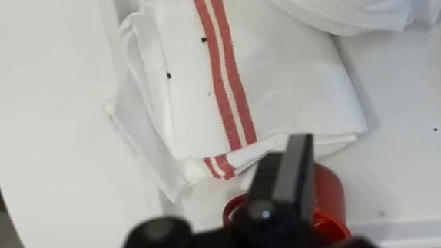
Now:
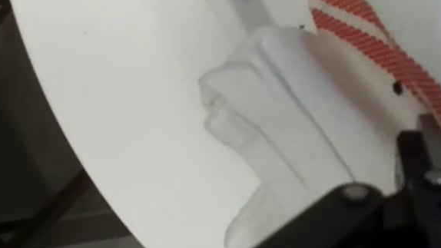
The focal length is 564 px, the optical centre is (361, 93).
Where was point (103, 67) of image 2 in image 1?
[31, 91]
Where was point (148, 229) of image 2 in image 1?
[21, 212]
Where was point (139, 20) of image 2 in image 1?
[68, 70]
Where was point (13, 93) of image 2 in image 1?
out of view
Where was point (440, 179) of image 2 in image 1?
on the gripper
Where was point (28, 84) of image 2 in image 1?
out of view
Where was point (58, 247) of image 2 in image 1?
out of view
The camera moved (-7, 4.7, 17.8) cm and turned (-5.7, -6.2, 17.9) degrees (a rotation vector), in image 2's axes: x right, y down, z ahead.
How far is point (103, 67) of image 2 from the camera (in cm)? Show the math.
In image 1: (31, 91)
Lens distortion: small
Without the rotation = (31, 91) rotated by (5.7, 6.2, -17.9) degrees = (114, 124)
Disparity in y = 124 - 67 = 57 px
Pixels from centre = 124 - 93 = 31 px
Depth = (focal length * move down - pixels from centre * move ahead) / disparity = (564 * 4.7 - 31 * 17.8) / 57 = (2650.8 - 551.8) / 57 = 2099 / 57 = 36.8 cm
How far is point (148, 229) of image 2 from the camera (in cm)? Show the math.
In image 1: (21, 212)
Lens distortion: small
Without the rotation = (21, 212) rotated by (5.7, 6.2, -17.9) degrees = (145, 232)
Disparity in x = 145 - 148 = -3 px, too small to triangulate
Depth by eye ~ 44.3 cm
